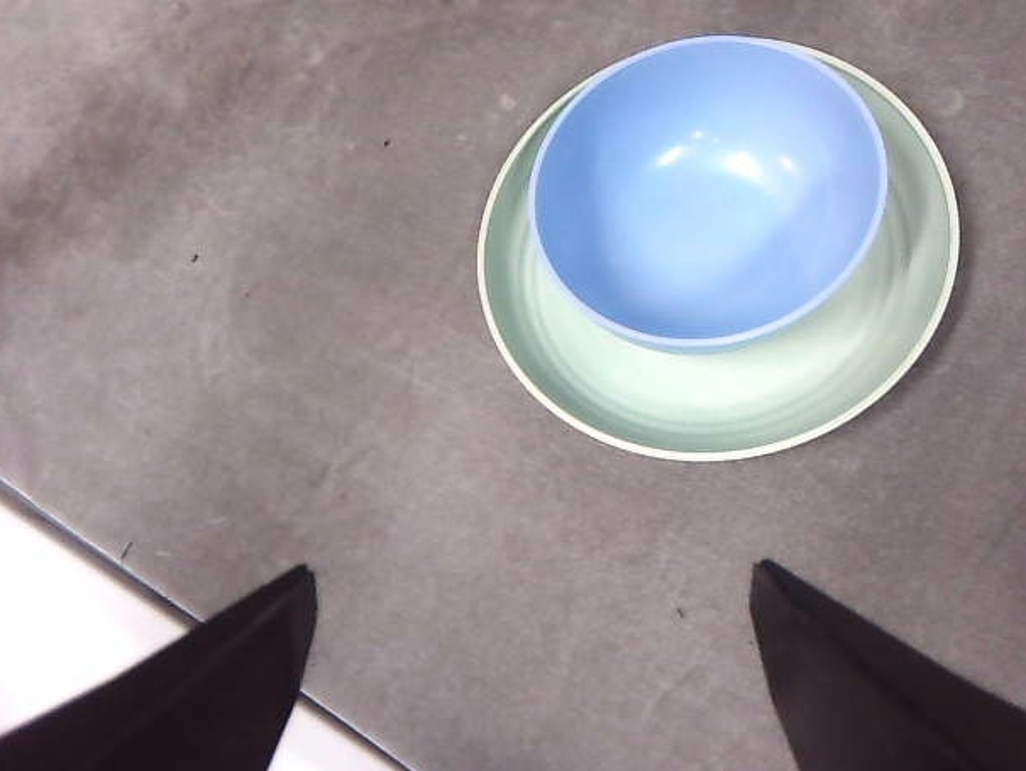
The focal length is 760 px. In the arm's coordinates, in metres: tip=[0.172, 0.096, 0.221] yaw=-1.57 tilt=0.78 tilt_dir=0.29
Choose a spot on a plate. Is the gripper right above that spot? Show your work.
Plate: at (691, 399)
Going straight down, the gripper lands at: (669, 656)
Error right in the picture ≈ 0.016 m
Error up in the picture ≈ 0.106 m
Picture right, in the arm's axes = (cos(yaw), sin(yaw)) = (cos(-1.57), sin(-1.57)) = (0.001, -1.000)
Picture up, in the arm's axes = (-sin(yaw), cos(yaw)) = (1.000, 0.001)
Move = error right × picture right + error up × picture up = 0.016 × (0.001, -1.000) + 0.106 × (1.000, 0.001) = (0.106, -0.016) m
Goal = tip + move = (0.172, 0.096) + (0.106, -0.016) = (0.278, 0.080) m
Distance to move = √(0.106² + (-0.016)²) = 0.107 m
Lined up (within 0.02 m)? 0.107 ≥ 0.02, so no
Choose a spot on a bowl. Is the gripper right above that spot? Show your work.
Bowl: at (710, 185)
Going straight down, the gripper lands at: (669, 656)
Error right in the picture ≈ 0.032 m
Error up in the picture ≈ 0.214 m
Picture right, in the arm's axes = (cos(yaw), sin(yaw)) = (cos(-1.57), sin(-1.57)) = (0.001, -1.000)
Picture up, in the arm's axes = (-sin(yaw), cos(yaw)) = (1.000, 0.001)
Move = error right × picture right + error up × picture up = 0.032 × (0.001, -1.000) + 0.214 × (1.000, 0.001) = (0.214, -0.032) m
Goal = tip + move = (0.172, 0.096) + (0.214, -0.032) = (0.386, 0.064) m
Distance to move = √(0.214² + (-0.032)²) = 0.216 m
Lined up (within 0.02 m)? 0.216 ≥ 0.02, so no
